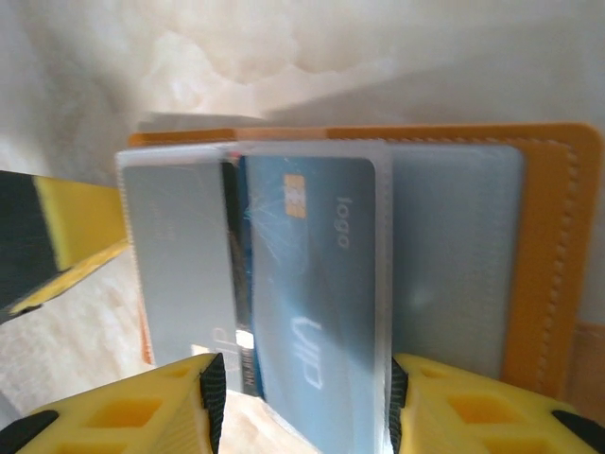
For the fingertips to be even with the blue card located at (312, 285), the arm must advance 0.016 meters.
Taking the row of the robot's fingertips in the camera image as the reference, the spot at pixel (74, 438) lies below it.
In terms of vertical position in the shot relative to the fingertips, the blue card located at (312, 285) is further up.
